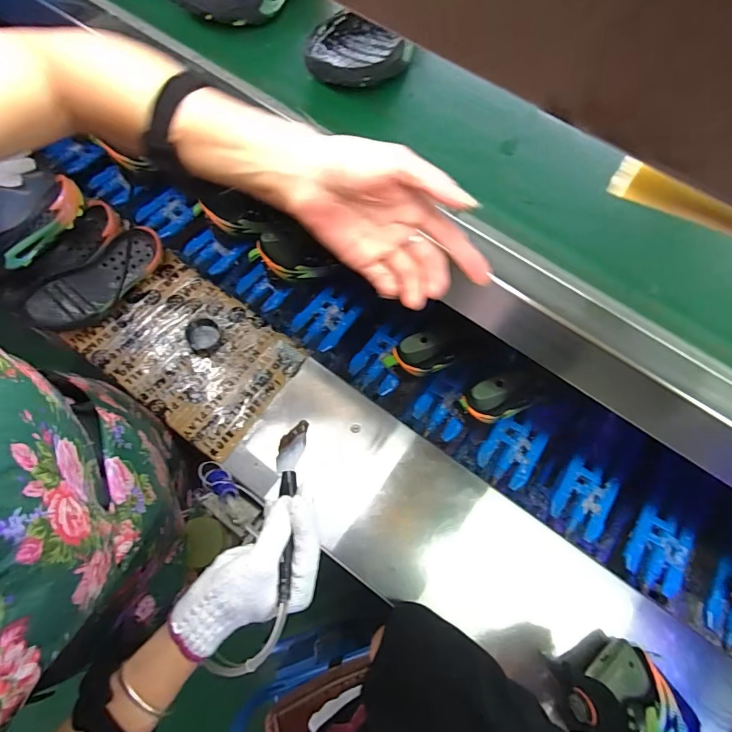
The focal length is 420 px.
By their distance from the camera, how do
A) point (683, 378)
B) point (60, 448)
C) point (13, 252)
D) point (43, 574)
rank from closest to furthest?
1. point (43, 574)
2. point (60, 448)
3. point (683, 378)
4. point (13, 252)

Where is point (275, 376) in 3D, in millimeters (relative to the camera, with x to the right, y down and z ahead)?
(-156, 18, 734)

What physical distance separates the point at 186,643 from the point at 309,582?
10.9 cm

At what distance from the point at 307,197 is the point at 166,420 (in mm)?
535

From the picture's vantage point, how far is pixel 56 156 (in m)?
0.925

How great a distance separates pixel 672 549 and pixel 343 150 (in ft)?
2.637

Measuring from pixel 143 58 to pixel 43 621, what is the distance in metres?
0.375

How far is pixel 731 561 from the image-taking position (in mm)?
696

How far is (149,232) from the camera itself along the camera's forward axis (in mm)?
769

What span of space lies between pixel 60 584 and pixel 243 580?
0.152 meters

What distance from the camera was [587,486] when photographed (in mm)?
722

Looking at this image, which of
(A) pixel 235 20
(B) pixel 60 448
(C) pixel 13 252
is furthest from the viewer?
(C) pixel 13 252

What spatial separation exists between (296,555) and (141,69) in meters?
0.413

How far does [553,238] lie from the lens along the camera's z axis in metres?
0.417

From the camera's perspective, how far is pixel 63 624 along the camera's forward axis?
9.41 inches

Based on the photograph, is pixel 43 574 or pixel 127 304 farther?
pixel 127 304

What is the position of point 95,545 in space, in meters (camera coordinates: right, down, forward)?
(-0.172, 0.114, 0.269)

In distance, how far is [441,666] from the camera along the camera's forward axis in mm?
459

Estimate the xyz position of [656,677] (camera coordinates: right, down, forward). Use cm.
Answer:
(38.5, 41.4, 56.2)

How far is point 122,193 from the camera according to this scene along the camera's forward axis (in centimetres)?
91.0

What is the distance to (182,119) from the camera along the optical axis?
309mm

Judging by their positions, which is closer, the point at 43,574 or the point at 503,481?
the point at 43,574

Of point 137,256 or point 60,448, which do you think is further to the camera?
point 137,256
